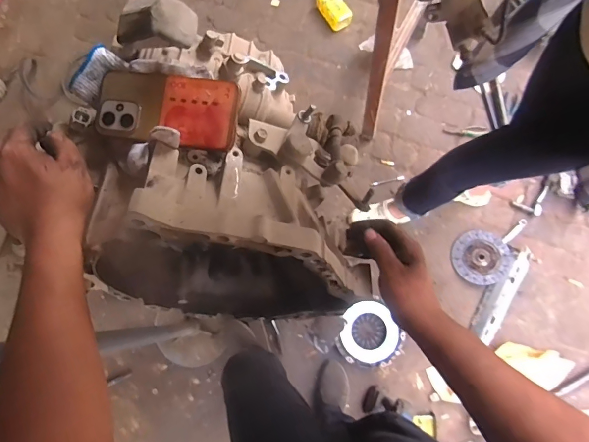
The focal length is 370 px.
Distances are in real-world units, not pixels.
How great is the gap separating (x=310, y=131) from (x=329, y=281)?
0.208m

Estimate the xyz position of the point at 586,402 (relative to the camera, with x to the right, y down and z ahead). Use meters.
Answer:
(1.042, 0.651, 1.405)

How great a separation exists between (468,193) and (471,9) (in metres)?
1.269

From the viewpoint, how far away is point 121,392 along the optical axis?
51.88 inches

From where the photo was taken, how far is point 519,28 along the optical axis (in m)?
0.603

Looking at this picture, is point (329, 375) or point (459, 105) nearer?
point (329, 375)

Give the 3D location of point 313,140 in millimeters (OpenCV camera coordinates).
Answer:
(24, -105, 495)

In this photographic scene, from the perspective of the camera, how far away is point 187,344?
135.1 cm

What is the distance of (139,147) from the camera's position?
391 mm

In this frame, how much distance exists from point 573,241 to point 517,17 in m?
1.302

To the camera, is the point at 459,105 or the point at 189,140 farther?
the point at 459,105

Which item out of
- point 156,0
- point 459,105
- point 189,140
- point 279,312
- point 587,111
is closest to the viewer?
point 156,0

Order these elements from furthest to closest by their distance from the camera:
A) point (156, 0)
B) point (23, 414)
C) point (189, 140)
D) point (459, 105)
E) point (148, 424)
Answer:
point (459, 105), point (148, 424), point (189, 140), point (156, 0), point (23, 414)

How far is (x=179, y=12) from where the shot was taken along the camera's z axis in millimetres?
348

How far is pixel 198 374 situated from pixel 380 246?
1.103 metres

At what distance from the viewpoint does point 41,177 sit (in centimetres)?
35.4

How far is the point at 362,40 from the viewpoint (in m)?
1.562

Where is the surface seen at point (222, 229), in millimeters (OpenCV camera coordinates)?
(-65, 8, 333)

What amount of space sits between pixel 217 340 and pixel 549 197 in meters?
1.431

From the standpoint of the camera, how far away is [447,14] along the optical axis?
372 mm

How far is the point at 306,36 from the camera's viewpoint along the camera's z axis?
1.620 meters

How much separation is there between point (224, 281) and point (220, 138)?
279 millimetres

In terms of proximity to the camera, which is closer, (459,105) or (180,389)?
(180,389)
